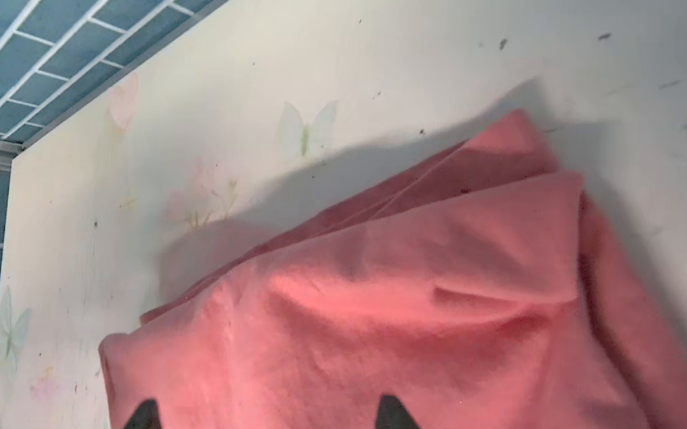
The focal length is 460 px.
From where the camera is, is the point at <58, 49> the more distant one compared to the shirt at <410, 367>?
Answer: Yes
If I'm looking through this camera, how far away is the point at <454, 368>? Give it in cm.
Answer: About 16.1 centimeters
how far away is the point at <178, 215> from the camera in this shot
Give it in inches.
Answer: About 12.6 inches
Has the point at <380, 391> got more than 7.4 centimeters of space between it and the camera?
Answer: Yes
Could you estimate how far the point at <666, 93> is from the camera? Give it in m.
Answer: About 0.169 meters
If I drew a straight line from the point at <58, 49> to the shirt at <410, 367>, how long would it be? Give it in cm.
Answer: About 41.6 centimeters
